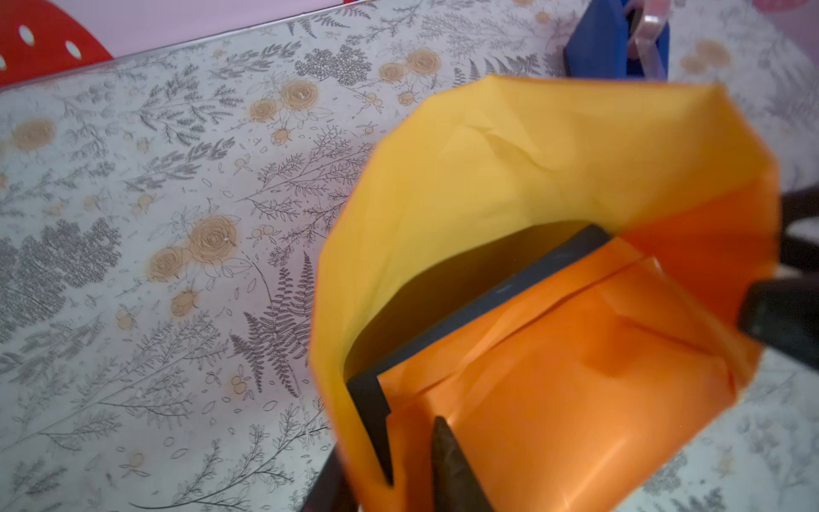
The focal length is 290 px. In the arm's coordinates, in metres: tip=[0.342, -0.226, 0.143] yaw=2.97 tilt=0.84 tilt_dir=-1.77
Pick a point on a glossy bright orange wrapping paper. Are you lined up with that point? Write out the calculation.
Glossy bright orange wrapping paper: at (581, 381)
Where the gripper would land if lowered vertically: (399, 428)
Gap right in the picture ≈ 0.064 m
Gap up in the picture ≈ 0.013 m
Picture right, in the arm's axes = (cos(yaw), sin(yaw)) = (cos(2.97), sin(2.97)) = (-0.985, 0.171)
Picture up, in the arm's axes = (-sin(yaw), cos(yaw)) = (-0.171, -0.985)
Move = gap right × picture right + gap up × picture up = 0.064 × (-0.985, 0.171) + 0.013 × (-0.171, -0.985) = (-0.065, -0.002) m
Goal = tip + move = (0.342, -0.226) + (-0.065, -0.002) = (0.277, -0.228) m
Length of the move = √((-0.065)² + (-0.002)²) = 0.065 m
Lined up (within 0.02 m)? 0.065 ≥ 0.02, so no
